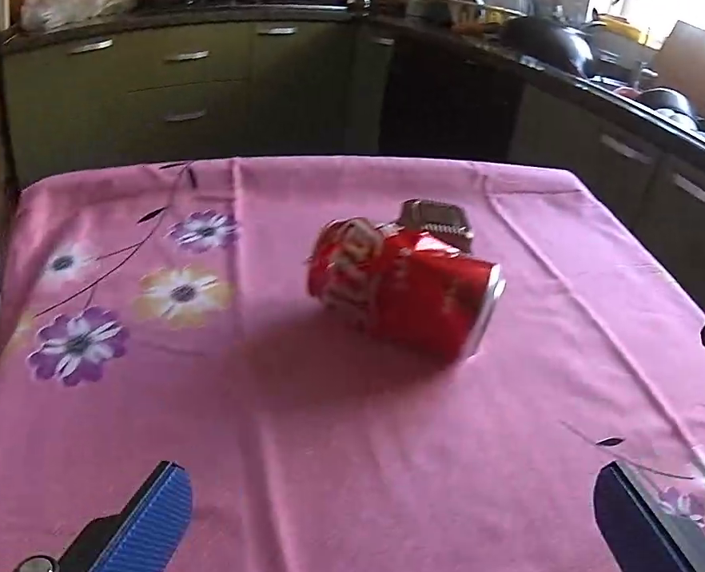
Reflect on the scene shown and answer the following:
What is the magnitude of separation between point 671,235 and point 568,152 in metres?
0.309

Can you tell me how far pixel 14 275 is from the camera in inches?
14.23

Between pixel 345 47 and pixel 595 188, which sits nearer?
pixel 595 188

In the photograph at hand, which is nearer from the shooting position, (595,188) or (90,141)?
(595,188)

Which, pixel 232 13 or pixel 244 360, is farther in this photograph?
pixel 232 13

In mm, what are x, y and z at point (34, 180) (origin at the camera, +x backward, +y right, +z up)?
(-1468, -1138, 398)

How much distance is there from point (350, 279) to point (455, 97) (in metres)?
1.186

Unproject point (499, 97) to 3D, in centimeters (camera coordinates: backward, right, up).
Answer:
(-115.9, 36.8, 49.3)

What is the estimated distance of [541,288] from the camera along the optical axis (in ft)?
1.303

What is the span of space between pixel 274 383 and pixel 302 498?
78mm

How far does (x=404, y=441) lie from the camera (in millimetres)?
259

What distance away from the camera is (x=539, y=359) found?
1.064 feet

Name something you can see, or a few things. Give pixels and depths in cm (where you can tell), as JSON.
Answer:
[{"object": "pink flowered tablecloth", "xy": [364, 528], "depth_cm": 21.4}, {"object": "dented red soda can", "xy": [408, 296], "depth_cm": 28.7}, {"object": "small brown plastic tray", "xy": [436, 220]}, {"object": "black counter", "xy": [636, 129], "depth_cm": 83.1}]

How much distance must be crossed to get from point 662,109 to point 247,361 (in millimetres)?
1088

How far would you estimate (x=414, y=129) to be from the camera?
151.7 centimetres

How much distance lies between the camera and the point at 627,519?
8.3cm

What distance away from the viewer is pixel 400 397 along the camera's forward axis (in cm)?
28.5

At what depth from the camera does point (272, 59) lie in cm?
164.2
